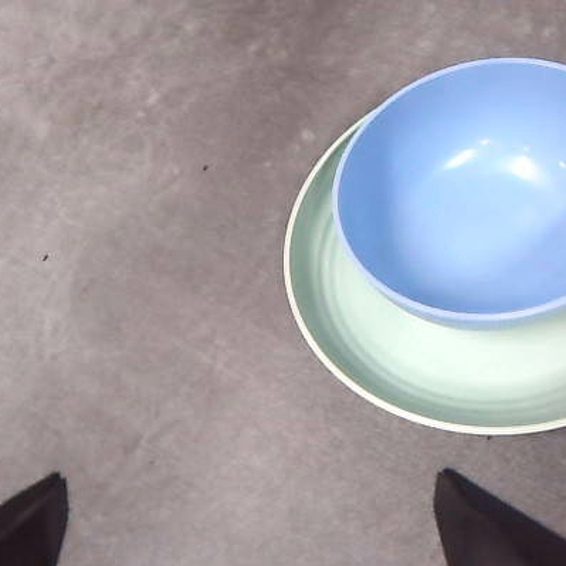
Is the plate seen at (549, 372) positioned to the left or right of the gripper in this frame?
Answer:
right
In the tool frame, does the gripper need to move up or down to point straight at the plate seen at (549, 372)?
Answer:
down
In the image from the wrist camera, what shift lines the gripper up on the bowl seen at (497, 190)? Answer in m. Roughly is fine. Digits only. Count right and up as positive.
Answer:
(0.13, 0.02)
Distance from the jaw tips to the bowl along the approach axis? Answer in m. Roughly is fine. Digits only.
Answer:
0.24
